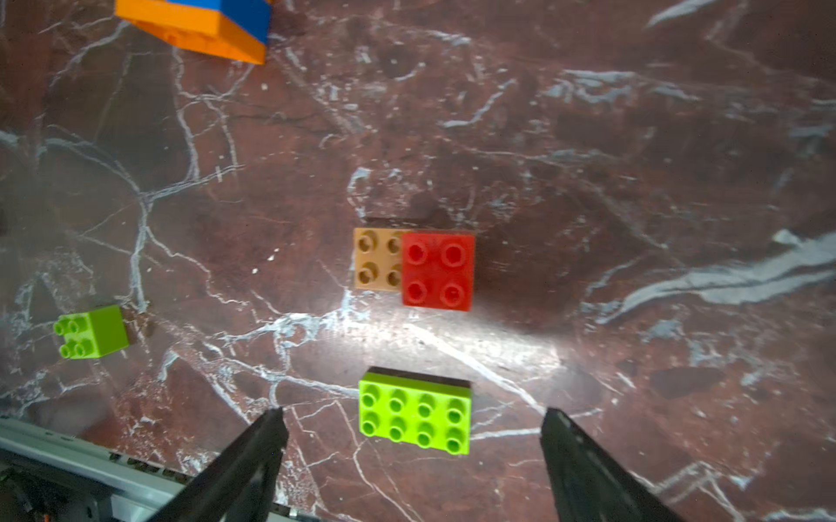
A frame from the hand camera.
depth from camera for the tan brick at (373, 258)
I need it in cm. 15.7 centimetres
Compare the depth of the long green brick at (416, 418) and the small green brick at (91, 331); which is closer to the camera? the long green brick
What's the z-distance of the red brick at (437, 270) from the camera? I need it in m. 0.129 metres
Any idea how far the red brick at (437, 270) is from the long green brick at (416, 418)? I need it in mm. 88 millimetres
